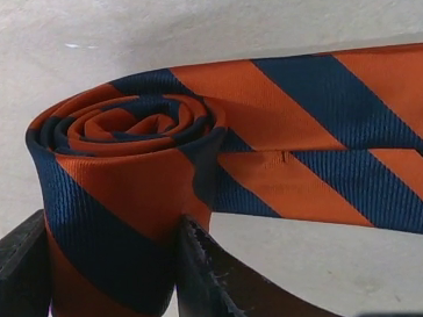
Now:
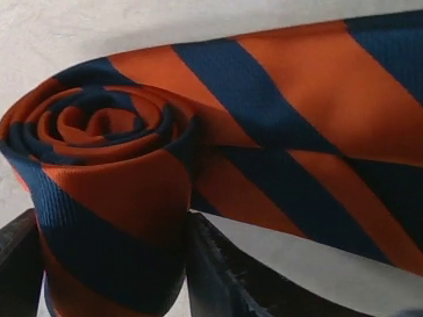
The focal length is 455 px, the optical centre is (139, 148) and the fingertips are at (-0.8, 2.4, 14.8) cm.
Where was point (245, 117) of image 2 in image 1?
[335, 123]
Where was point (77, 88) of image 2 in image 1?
[134, 96]
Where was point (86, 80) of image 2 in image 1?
[145, 89]
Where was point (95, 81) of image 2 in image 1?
[154, 90]
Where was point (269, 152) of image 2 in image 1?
[350, 152]
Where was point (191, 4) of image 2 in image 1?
[254, 23]
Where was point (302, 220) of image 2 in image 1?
[369, 209]
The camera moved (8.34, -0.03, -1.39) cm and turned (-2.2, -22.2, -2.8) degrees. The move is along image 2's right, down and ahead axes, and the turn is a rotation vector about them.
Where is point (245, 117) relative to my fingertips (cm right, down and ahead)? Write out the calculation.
Match in image 1: (335, 123)
Lens distortion: small
Without the rotation = (335, 123) rotated by (2.2, 22.2, 2.8) degrees = (605, 113)
Shift in x = 605 − 245 = 360 px
Pixels from centre = 605 − 139 = 466 px
Depth = (focal length × move right − pixels from centre × move ahead) / shift = (455 × 8.34 − 466 × (-1.39)) / 360 = (3794.7 − (-647.74)) / 360 = 4442.44 / 360 = 12.3 cm
Right of the camera = (x − centre x) × depth / focal length = (245 − 139) × 12.3 / 455 = 2.9 cm
Down from the camera = (y − centre y) × depth / focal length = (117 − 148) × 12.3 / 455 = -0.8 cm
Offset = (right, down, depth) − fingertips = (2.9, -0.8, 12.3) − (-0.8, 2.4, 14.8) = (3.7, -3.2, -2.5) cm
Between the fingers? no
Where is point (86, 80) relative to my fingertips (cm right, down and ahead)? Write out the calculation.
Match in image 1: (145, 89)
Lens distortion: small
Without the rotation = (145, 89) rotated by (2.2, 22.2, 2.8) degrees = (336, 70)
Shift in x = 336 − 86 = 250 px
Pixels from centre = 336 − 139 = 197 px
Depth = (focal length × move right − pixels from centre × move ahead) / shift = (455 × 8.34 − 197 × (-1.39)) / 250 = (3794.7 − (-273.83)) / 250 = 4068.53 / 250 = 16.3 cm
Right of the camera = (x − centre x) × depth / focal length = (86 − 139) × 16.3 / 455 = -1.9 cm
Down from the camera = (y − centre y) × depth / focal length = (80 − 148) × 16.3 / 455 = -2.4 cm
Offset = (right, down, depth) − fingertips = (-1.9, -2.4, 16.3) − (-0.8, 2.4, 14.8) = (-1.1, -4.8, 1.5) cm
Between the fingers? no
